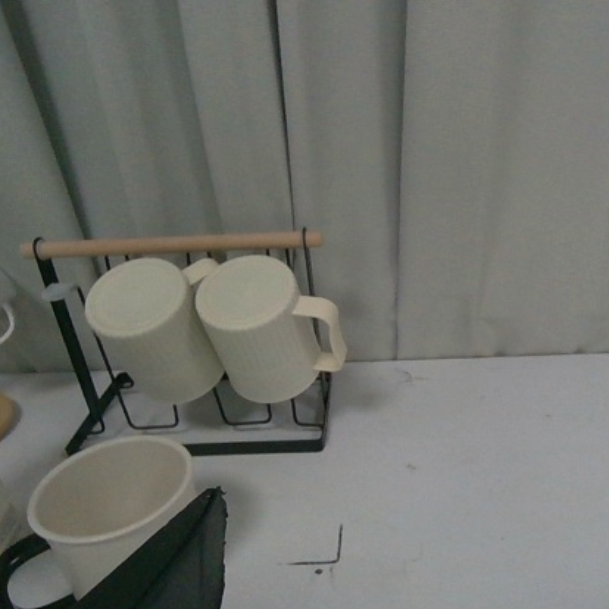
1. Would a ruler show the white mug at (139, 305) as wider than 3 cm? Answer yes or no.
yes
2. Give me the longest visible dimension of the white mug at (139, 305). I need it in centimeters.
11.5 cm
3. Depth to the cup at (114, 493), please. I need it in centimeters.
40.6 cm
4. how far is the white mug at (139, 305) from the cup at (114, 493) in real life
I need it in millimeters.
134 mm
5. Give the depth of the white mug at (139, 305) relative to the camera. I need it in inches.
16.6 in
